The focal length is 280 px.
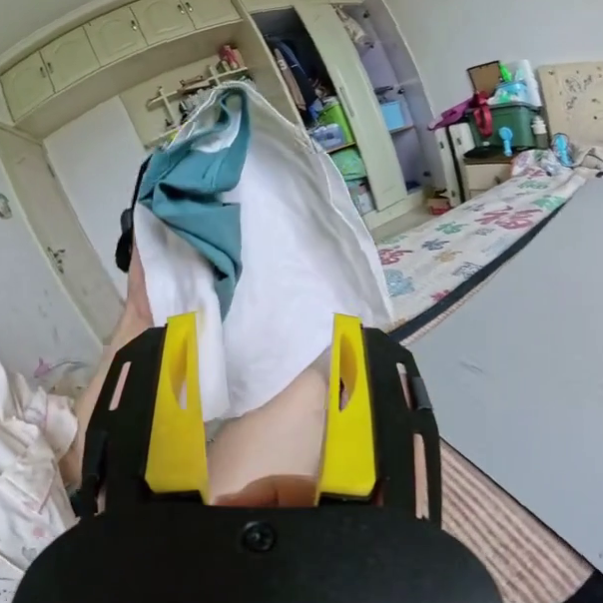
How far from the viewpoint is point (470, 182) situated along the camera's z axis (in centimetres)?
272.7

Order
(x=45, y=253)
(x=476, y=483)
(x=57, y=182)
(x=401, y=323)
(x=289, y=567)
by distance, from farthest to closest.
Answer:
(x=57, y=182), (x=45, y=253), (x=401, y=323), (x=476, y=483), (x=289, y=567)

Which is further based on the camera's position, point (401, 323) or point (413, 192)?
point (413, 192)

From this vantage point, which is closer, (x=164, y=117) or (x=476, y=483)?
(x=476, y=483)

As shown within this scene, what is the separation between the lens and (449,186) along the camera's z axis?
10.484ft

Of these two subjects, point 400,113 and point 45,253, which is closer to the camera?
point 45,253

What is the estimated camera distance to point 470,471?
347 millimetres

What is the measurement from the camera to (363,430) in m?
0.070

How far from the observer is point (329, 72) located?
10.155 feet

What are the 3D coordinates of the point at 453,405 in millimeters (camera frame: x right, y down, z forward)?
(287, 184, 463)

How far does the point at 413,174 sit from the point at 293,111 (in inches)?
84.46

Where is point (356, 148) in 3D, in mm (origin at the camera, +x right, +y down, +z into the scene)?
(816, -2112, 3607)

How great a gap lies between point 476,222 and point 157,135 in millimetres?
4139

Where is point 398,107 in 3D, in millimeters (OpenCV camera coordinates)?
(1571, -2943, 3667)

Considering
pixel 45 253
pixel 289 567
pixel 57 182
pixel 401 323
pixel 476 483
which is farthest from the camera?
pixel 57 182

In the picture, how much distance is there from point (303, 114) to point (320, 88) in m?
0.484

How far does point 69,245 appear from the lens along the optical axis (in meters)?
2.812

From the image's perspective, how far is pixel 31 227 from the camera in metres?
2.037

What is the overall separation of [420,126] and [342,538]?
15.636ft

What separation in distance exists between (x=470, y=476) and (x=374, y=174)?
404.0 cm

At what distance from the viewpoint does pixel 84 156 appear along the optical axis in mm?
3066

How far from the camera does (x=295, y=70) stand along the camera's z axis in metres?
3.055

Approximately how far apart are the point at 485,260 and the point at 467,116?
2899 millimetres
